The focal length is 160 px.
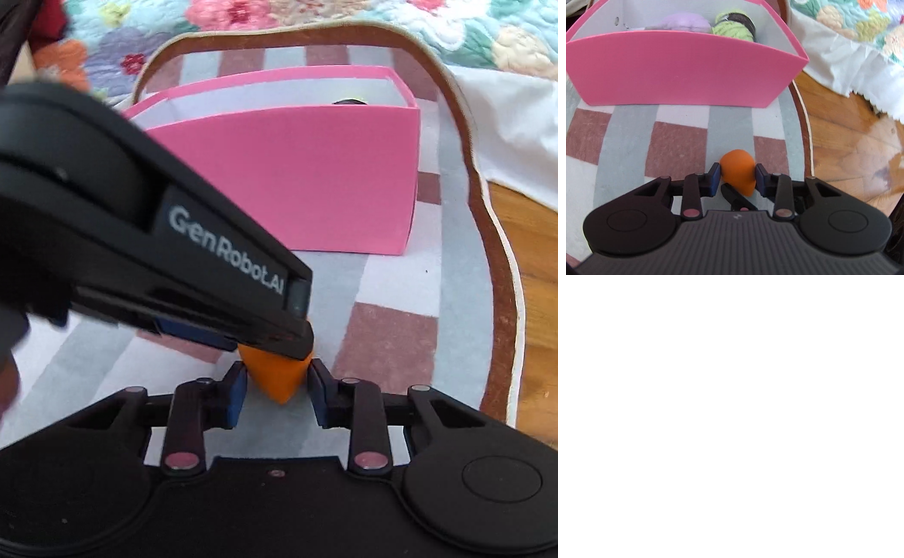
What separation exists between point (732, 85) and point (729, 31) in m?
0.103

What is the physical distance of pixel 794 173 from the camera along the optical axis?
22.2 centimetres

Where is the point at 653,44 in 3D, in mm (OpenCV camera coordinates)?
(-71, -74, 108)

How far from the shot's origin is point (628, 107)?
17.2 centimetres

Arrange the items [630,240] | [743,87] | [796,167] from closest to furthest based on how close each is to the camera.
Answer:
[630,240] → [743,87] → [796,167]

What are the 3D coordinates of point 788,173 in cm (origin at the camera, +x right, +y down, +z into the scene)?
(7.7, 6.3, 21.8)

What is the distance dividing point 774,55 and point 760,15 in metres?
0.181

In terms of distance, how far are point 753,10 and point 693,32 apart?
235mm

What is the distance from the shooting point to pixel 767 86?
0.197 metres

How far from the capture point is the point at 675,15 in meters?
0.177

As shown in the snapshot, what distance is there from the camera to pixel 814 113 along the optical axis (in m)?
0.312

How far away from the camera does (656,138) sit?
0.172m

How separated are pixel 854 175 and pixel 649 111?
42.9cm

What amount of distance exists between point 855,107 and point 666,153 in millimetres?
581

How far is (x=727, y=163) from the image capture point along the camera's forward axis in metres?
0.153

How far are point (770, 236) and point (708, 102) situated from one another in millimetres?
186

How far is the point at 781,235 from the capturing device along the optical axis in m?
0.047

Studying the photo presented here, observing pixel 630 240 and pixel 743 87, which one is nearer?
pixel 630 240

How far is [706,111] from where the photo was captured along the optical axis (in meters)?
0.212

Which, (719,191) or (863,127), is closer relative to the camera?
(719,191)

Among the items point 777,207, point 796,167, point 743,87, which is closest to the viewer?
point 777,207

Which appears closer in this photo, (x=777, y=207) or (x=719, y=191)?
(x=777, y=207)

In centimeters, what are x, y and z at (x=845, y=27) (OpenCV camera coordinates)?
(25.4, -24.1, 24.0)
